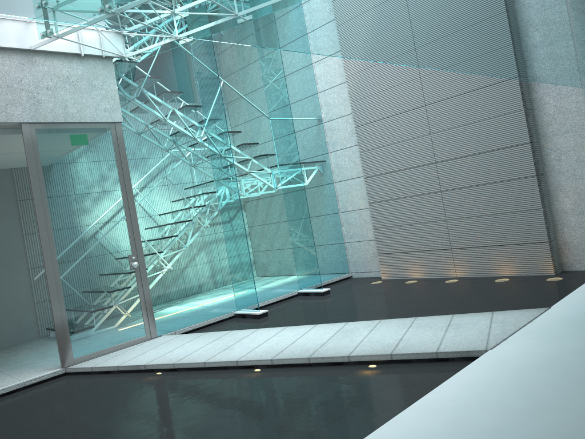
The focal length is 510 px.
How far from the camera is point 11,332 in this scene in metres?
5.68

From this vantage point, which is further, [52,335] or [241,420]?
[52,335]

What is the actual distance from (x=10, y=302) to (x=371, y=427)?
16.3 feet

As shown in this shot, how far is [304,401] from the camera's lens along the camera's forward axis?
105 inches

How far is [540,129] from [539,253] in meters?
1.17

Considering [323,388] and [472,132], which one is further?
[472,132]

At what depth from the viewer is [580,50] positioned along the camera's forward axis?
4467 millimetres

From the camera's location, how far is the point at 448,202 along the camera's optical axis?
5357mm

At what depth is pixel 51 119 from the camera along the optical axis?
14.2 feet

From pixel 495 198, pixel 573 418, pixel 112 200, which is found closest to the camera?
pixel 573 418

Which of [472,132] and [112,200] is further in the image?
[472,132]

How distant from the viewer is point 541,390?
7.15 ft

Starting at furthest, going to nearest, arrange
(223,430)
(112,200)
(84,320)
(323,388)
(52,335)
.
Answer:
(52,335) → (112,200) → (84,320) → (323,388) → (223,430)

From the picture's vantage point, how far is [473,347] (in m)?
2.88

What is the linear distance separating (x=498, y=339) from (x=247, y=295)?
282 centimetres

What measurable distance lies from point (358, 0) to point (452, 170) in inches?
129

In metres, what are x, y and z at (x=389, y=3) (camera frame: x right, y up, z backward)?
(0.49, 1.00, -2.55)

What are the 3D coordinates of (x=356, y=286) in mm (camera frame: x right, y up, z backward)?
(746, -992, -5931)

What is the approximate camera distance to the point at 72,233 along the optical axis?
4.35 meters

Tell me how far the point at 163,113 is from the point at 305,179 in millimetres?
2017

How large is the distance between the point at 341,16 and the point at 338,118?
4.29 metres

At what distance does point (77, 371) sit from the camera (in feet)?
13.4

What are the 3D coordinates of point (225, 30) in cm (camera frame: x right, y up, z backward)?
(-24, 61, -180)
